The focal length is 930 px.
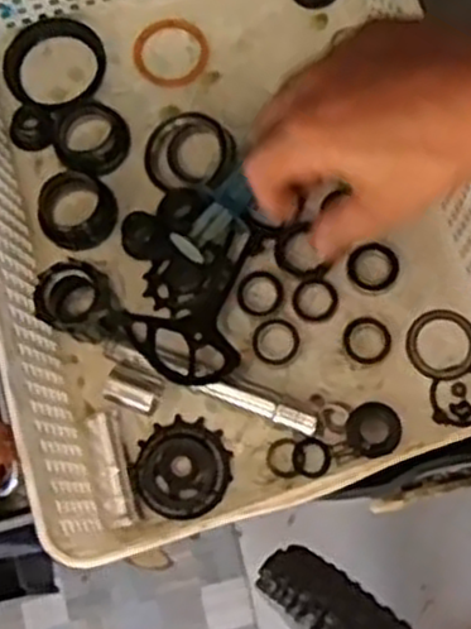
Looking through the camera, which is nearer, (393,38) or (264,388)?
(393,38)

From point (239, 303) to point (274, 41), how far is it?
0.550 feet

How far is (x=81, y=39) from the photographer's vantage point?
567 mm

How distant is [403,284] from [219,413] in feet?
0.404

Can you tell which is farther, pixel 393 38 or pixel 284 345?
pixel 284 345

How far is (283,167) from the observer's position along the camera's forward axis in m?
0.421

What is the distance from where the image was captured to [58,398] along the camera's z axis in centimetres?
50.3

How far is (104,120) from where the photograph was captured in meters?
0.554

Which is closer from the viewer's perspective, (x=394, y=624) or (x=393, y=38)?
(x=393, y=38)

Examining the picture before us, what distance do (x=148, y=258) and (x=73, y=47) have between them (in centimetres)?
14.5

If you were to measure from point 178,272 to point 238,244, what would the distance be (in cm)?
3.7

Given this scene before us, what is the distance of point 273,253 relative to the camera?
52.1 cm

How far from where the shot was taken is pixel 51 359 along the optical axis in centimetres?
51.5

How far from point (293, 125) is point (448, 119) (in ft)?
0.219

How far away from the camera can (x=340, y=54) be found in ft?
1.326

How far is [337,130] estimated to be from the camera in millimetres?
387

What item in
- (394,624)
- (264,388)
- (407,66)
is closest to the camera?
(407,66)

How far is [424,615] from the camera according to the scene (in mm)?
1296

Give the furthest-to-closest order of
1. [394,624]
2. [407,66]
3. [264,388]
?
[394,624] > [264,388] > [407,66]

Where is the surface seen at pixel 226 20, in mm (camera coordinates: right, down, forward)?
(-5, -180, 562)

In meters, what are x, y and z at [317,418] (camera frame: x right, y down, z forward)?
(0.043, 0.054, 0.491)

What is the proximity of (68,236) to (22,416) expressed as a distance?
0.130 meters

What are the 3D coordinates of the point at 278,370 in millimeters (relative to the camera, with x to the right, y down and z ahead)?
(24, 30, 510)
